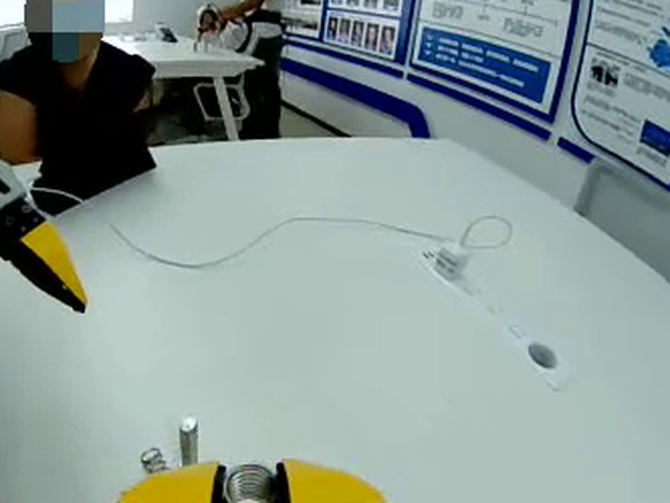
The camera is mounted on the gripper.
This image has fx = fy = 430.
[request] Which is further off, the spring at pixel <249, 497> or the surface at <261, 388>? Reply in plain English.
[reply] The surface at <261, 388>, I'd say.
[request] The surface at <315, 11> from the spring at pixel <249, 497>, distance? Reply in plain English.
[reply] They're about 415.4 cm apart.
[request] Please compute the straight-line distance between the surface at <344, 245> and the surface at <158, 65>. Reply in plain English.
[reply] Around 181.3 cm.
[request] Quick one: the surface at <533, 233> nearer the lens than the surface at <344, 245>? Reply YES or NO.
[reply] NO
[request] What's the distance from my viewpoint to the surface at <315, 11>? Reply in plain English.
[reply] 355.2 cm.
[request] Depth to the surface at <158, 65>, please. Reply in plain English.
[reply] The surface at <158, 65> sits about 185.8 cm away.
